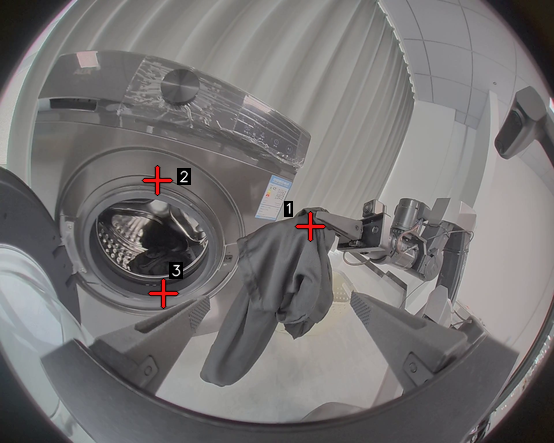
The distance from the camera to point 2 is 21 centimeters.
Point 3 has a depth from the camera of 33 centimeters.
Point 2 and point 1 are 27 centimeters apart.
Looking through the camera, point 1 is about 19 centimeters away.
